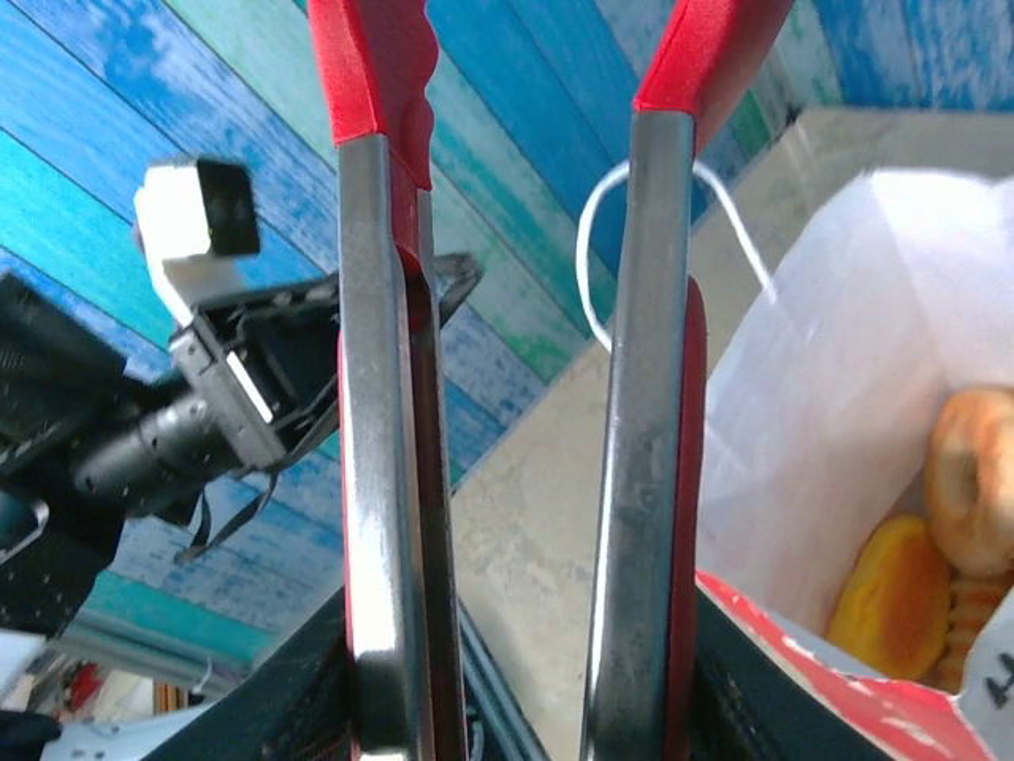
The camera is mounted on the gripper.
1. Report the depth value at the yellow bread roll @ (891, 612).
365 millimetres.
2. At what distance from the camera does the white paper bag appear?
328 millimetres.
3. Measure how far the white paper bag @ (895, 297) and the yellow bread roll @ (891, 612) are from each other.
187 millimetres.
